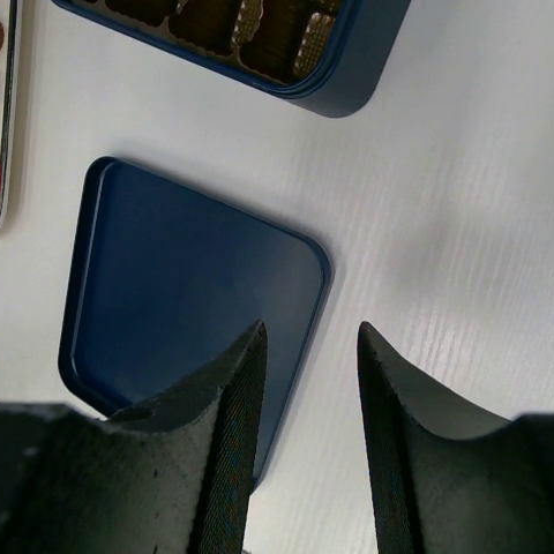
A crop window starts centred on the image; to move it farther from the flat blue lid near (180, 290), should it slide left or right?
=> Right.
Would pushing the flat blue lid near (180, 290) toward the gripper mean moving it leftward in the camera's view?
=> No.
